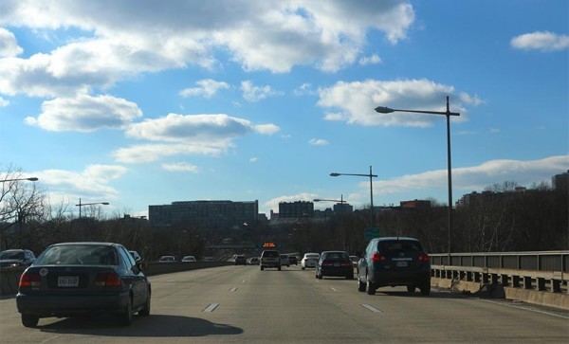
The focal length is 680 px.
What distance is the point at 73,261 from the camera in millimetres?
12258

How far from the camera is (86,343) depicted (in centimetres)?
1034

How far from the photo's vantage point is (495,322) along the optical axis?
1350cm

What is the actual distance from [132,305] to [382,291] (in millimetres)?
13693

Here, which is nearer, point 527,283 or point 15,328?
point 15,328

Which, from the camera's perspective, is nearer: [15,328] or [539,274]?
[15,328]

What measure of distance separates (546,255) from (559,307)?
157 cm

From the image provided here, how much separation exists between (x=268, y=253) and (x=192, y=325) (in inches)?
2002

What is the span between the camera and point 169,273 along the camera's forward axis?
56.1m

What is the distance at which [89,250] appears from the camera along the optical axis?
12.5m

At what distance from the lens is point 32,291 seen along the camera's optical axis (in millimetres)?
11812

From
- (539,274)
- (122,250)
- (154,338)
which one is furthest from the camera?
(539,274)

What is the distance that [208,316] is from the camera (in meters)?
14.9

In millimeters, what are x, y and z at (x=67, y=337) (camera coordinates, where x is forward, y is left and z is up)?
(11000, 3528, -2702)

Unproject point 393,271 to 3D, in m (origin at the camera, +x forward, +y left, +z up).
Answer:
(21.69, -3.49, -3.20)

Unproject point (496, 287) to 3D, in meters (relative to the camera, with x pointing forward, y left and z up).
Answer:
(21.22, -6.66, -3.63)

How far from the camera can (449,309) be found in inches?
655

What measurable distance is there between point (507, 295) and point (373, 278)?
4.14 m

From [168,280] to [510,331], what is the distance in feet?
90.2

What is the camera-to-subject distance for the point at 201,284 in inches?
1236

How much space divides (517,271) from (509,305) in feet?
6.52

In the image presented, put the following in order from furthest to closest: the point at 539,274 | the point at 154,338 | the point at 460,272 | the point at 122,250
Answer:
the point at 460,272, the point at 539,274, the point at 122,250, the point at 154,338

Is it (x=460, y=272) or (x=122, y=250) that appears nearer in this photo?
(x=122, y=250)
